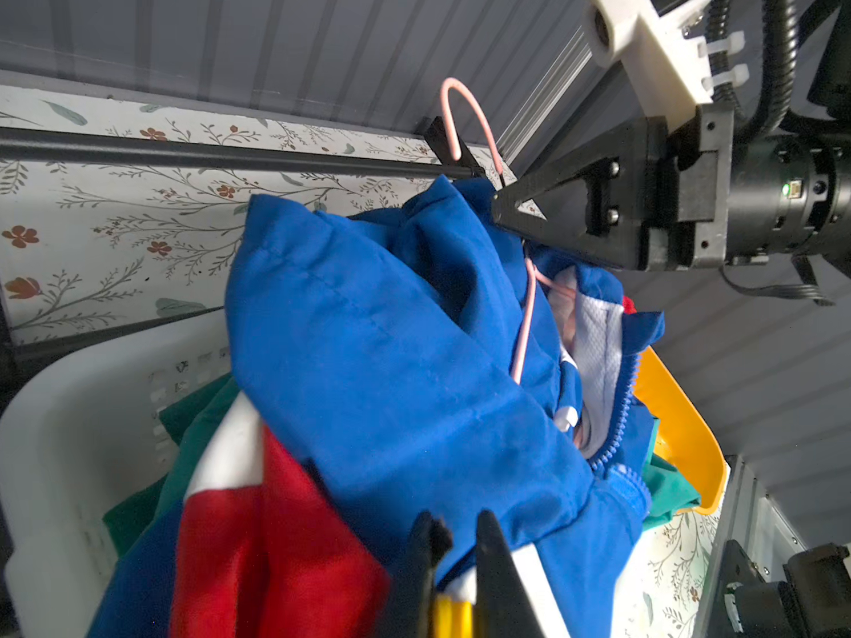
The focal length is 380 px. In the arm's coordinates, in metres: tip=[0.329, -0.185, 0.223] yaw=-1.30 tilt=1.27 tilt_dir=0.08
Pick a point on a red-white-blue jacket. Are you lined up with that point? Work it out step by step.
Red-white-blue jacket: pixel (380, 356)
Where the gripper would land, going straight down: (447, 532)
Offset right in the picture ~ -0.023 m
Offset up in the picture ~ 0.044 m
Picture right, in the arm's axes = (cos(yaw), sin(yaw)) = (cos(-1.30), sin(-1.30)) = (0.267, -0.964)
Picture up, in the arm's axes = (-sin(yaw), cos(yaw)) = (0.964, 0.267)
Move = offset right * picture right + offset up * picture up = -0.023 * (0.267, -0.964) + 0.044 * (0.964, 0.267) = (0.036, 0.034) m
New position = tip + move = (0.329, -0.185) + (0.036, 0.034) = (0.365, -0.151) m
Length of the move = sqrt(0.036**2 + 0.034**2) = 0.050 m
Lined up (within 0.02 m)? 0.050 >= 0.02, so no
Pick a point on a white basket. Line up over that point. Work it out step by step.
White basket: pixel (59, 422)
Where the gripper would land, going straight down: (447, 532)
Offset right in the picture ~ -0.111 m
Offset up in the picture ~ 0.042 m
Picture right, in the arm's axes = (cos(yaw), sin(yaw)) = (cos(-1.30), sin(-1.30)) = (0.267, -0.964)
Picture up, in the arm's axes = (-sin(yaw), cos(yaw)) = (0.964, 0.267)
Move = offset right * picture right + offset up * picture up = -0.111 * (0.267, -0.964) + 0.042 * (0.964, 0.267) = (0.011, 0.118) m
New position = tip + move = (0.329, -0.185) + (0.011, 0.118) = (0.340, -0.067) m
Length of the move = sqrt(0.011**2 + 0.118**2) = 0.119 m
Already lined up (within 0.02 m)? 0.119 >= 0.02, so no
